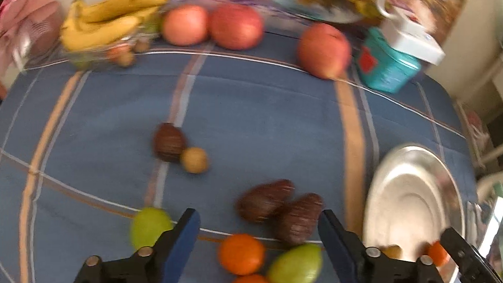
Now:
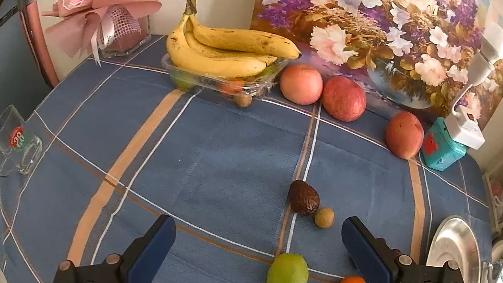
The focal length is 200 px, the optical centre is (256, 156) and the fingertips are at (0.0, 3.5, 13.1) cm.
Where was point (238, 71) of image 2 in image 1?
[112, 35]
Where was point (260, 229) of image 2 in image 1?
[130, 185]
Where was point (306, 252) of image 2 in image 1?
[178, 205]
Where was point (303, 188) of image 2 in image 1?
[161, 131]
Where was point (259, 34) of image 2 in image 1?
out of view
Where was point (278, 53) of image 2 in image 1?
[148, 4]
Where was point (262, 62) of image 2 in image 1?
[135, 17]
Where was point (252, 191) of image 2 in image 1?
[125, 146]
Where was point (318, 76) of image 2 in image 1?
[198, 11]
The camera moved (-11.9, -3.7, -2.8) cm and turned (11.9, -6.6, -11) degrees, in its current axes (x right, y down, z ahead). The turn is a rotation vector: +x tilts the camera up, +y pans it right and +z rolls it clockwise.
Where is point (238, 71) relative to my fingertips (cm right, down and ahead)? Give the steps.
Match in image 1: (112, 35)
Lens distortion: too large to triangulate
Estimated depth ≈ 26.5 cm
Right of the camera ≈ -2.6 cm
Down from the camera ≈ -12.1 cm
Offset = (right, down, depth) - fingertips = (-2.6, -12.1, 26.5) - (0.0, 3.5, 13.1) = (-2.6, -15.6, 13.4) cm
If I closed now, would that point be between the fingertips? no
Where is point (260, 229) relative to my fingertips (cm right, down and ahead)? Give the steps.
Match in image 1: (130, 185)
Lens distortion: too large to triangulate
Estimated depth ≈ 20.9 cm
Right of the camera ≈ 0.4 cm
Down from the camera ≈ 8.0 cm
Offset = (right, down, depth) - fingertips = (0.4, 8.0, 20.9) - (0.0, 3.5, 13.1) = (0.4, 4.5, 7.8) cm
If I closed now, would that point be between the fingertips? no
